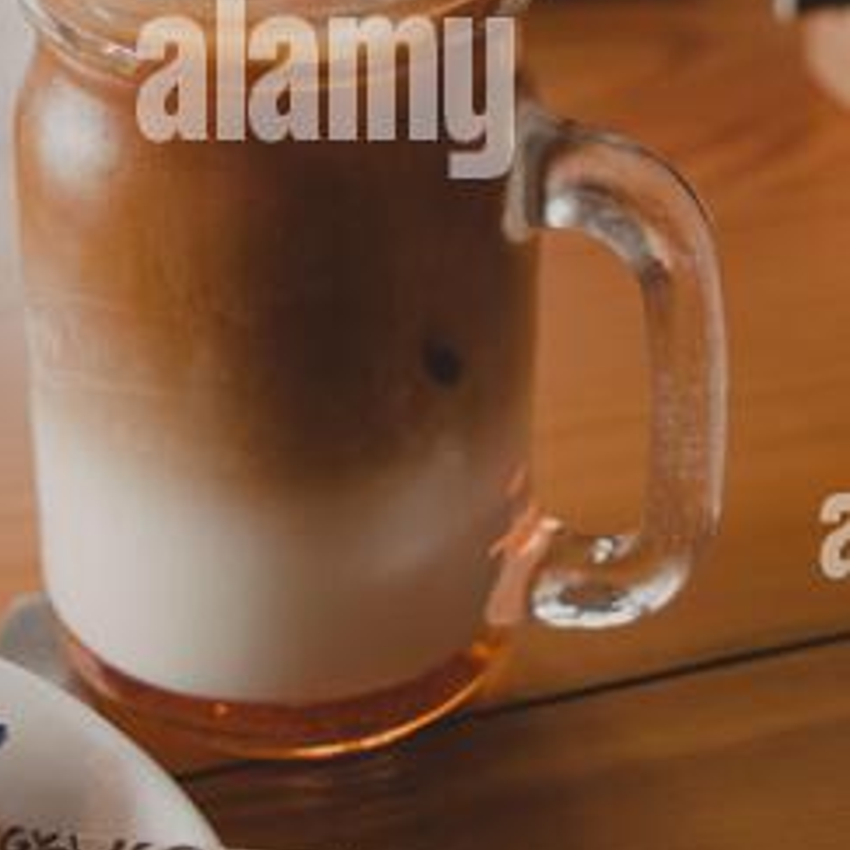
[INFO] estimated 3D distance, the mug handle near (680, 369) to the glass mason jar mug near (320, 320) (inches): 2.5
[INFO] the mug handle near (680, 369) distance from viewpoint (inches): 20.9
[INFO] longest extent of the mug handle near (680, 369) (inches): 2.9
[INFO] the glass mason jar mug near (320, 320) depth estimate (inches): 19.8
